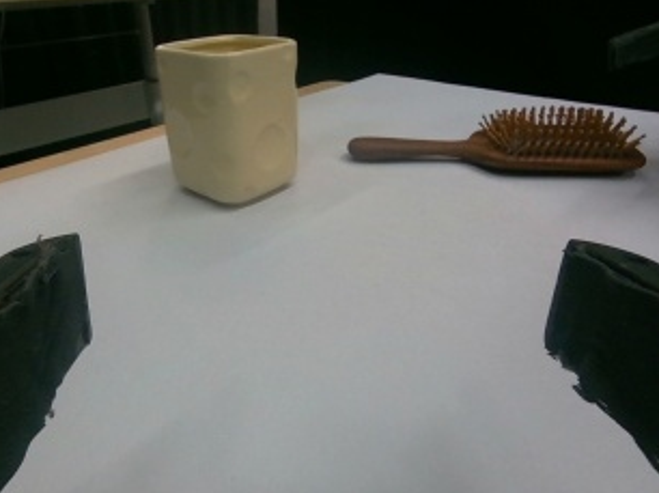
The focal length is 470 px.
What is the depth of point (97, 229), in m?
0.331
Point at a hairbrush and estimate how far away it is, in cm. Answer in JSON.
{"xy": [550, 138], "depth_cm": 38.8}
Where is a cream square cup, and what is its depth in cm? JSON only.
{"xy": [227, 74], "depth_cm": 29.8}
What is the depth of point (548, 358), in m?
0.211
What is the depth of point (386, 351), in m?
0.218
